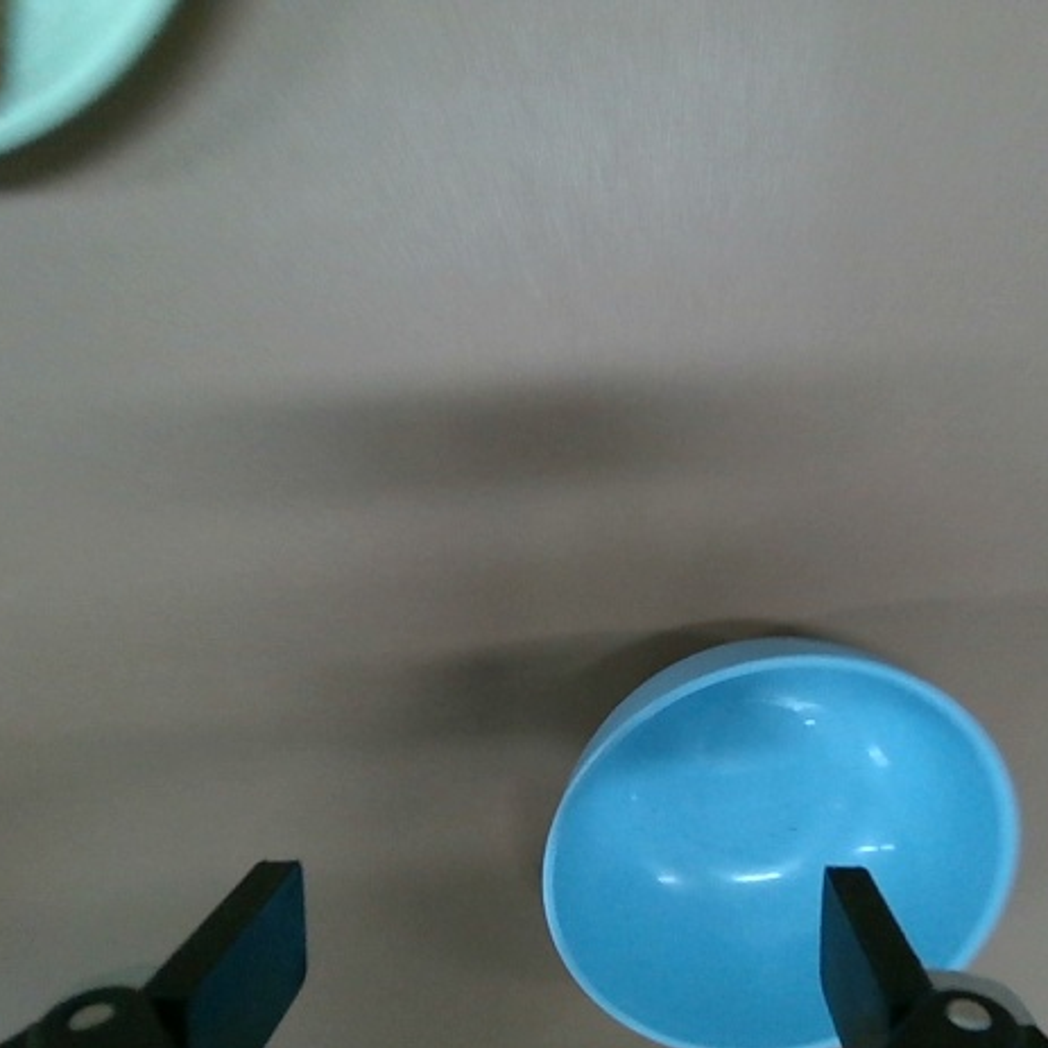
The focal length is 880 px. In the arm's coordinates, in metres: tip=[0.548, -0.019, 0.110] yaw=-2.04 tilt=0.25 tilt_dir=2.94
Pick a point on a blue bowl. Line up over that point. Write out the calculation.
Blue bowl: pixel (775, 759)
Spot straight below the gripper: (563, 636)
Offset right in the image ≈ 0.066 m
Offset up in the image ≈ -0.044 m
Image right, in the arm's axes = (cos(yaw), sin(yaw)) = (cos(-2.04), sin(-2.04)) = (-0.452, -0.892)
Image up, in the arm's axes = (-sin(yaw), cos(yaw)) = (0.892, -0.452)
Move = offset right × image right + offset up × image up = 0.066 × (-0.452, -0.892) + (-0.044) × (0.892, -0.452) = (-0.069, -0.039) m
New position = tip + move = (0.548, -0.019) + (-0.069, -0.039) = (0.479, -0.058) m
Distance to move = √((-0.069)² + (-0.039)²) = 0.079 m
Already lined up (within 0.02 m)? 0.079 ≥ 0.02, so no
